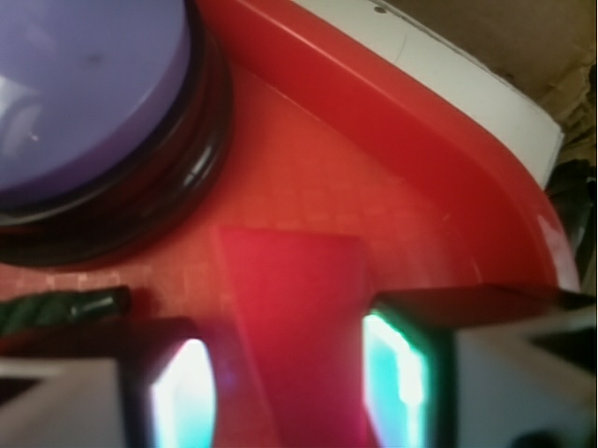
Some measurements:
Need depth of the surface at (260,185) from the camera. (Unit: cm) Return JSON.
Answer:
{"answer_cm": 8.6}
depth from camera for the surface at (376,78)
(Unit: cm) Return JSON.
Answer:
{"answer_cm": 7.7}
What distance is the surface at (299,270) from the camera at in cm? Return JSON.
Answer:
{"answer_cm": 7.9}
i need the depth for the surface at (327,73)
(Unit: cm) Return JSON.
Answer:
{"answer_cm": 8.1}
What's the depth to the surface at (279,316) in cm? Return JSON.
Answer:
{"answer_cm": 7.5}
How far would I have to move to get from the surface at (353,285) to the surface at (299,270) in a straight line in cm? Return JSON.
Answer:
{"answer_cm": 1.4}
